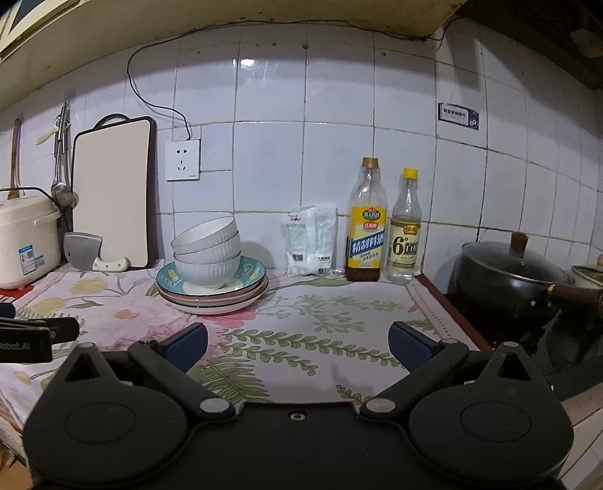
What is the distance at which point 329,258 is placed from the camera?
60.1 cm

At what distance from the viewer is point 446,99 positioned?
0.508m

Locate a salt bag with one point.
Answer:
(311, 241)

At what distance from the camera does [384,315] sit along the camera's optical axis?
0.456 m

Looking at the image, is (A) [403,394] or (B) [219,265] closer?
(A) [403,394]

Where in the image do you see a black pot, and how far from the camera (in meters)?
[509, 279], 0.371 meters

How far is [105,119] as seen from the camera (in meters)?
0.532

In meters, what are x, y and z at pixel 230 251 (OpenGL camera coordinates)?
(-0.106, 0.014, -0.442)

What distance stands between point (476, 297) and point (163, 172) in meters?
0.718

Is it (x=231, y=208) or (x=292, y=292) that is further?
(x=231, y=208)

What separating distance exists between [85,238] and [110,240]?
9.1cm

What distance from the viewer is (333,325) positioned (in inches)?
16.79

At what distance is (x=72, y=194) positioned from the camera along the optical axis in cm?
55.1

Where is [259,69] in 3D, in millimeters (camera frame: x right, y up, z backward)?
(-80, 419, -510)

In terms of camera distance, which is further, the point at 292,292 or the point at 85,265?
the point at 85,265

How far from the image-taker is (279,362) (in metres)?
0.340

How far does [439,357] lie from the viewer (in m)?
0.077

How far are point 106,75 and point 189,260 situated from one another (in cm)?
60.2

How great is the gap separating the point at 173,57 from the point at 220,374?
681 mm
